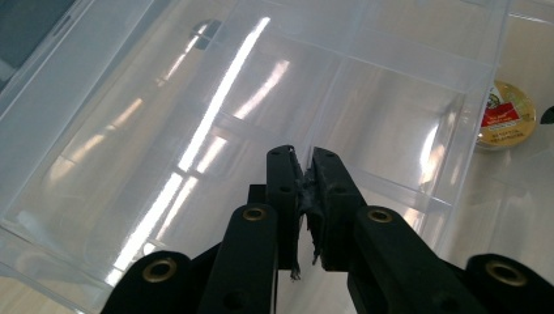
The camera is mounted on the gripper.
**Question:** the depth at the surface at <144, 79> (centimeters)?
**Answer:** 35.3 centimeters from the camera.

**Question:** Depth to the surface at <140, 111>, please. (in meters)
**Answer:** Maybe 0.338 meters.

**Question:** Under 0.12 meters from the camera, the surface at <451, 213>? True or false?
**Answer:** False.

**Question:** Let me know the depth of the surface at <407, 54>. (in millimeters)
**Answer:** It's roughly 331 millimeters from the lens.

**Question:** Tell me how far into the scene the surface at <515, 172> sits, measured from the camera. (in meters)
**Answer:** About 0.275 meters.

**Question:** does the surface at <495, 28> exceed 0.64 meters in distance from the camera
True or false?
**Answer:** False.

